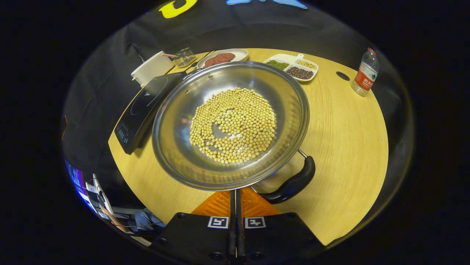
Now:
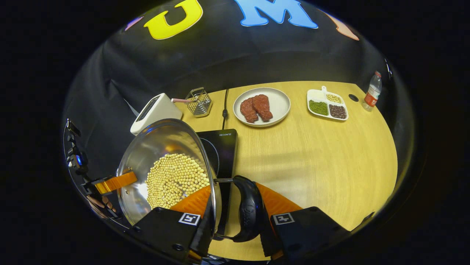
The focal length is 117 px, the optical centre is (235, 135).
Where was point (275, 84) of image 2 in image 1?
[254, 49]
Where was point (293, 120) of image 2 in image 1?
hidden
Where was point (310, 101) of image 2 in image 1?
[271, 60]
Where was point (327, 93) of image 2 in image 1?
[302, 60]
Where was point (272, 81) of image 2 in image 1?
[255, 47]
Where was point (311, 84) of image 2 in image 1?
[294, 53]
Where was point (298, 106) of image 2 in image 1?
hidden
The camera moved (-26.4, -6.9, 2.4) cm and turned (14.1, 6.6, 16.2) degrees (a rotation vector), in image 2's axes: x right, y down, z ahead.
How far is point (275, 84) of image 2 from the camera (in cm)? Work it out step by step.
Match in image 1: (254, 49)
Lens distortion: too large to triangulate
Depth ≈ 49.3 cm
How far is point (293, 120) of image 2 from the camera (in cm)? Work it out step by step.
Match in image 1: hidden, so can't triangulate
Depth ≈ 34.7 cm
